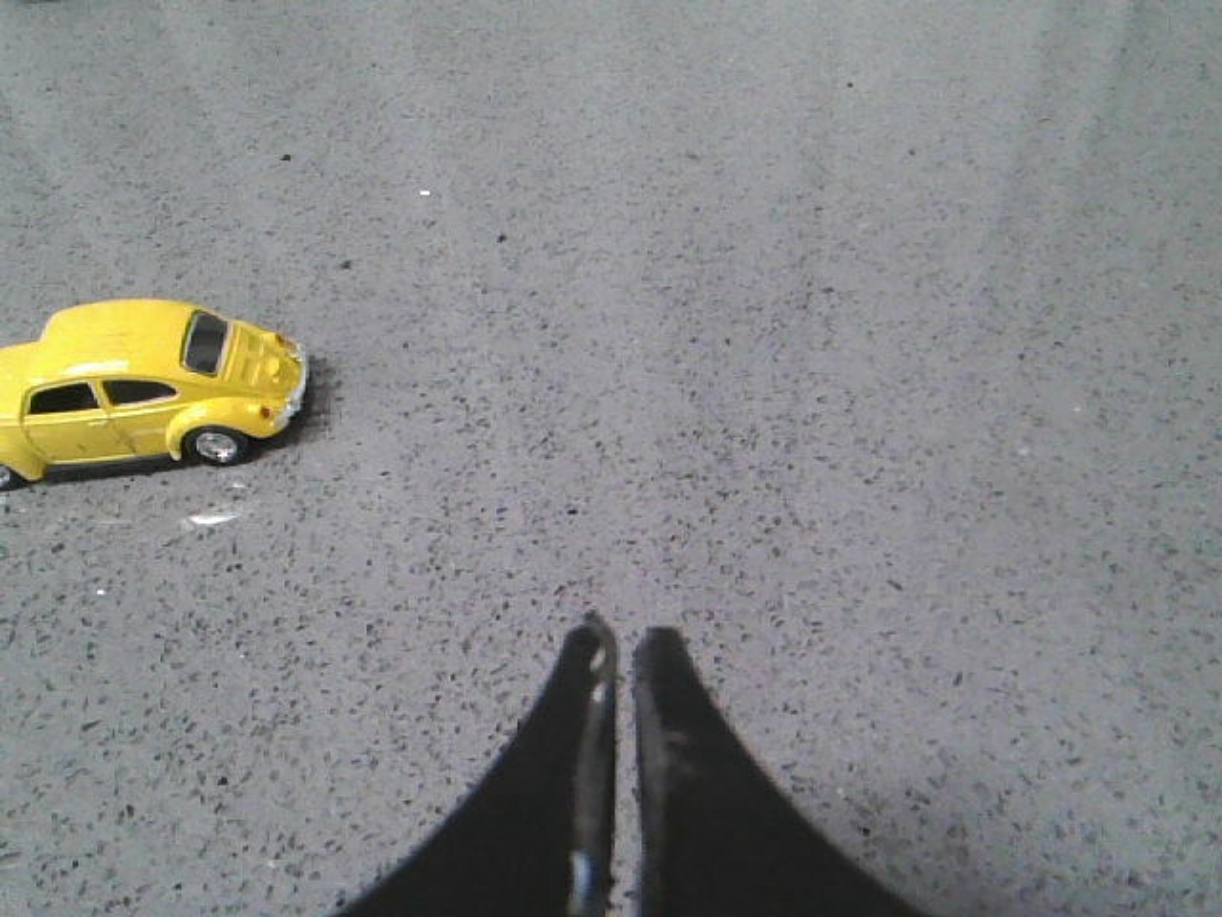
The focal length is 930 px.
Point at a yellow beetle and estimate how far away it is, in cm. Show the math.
Position in the image: (125, 381)
Edges: (140, 301), (157, 453)
Span in pixels = √((157 − 140)² + (453 − 301)²) = 153 px
True span ≈ 4.6 cm
Distance = focal length × true span / span in pixels = 930 × 4.6 / 153 = 28.0 cm
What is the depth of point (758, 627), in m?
0.239
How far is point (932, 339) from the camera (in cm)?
30.7
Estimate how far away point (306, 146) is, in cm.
42.4
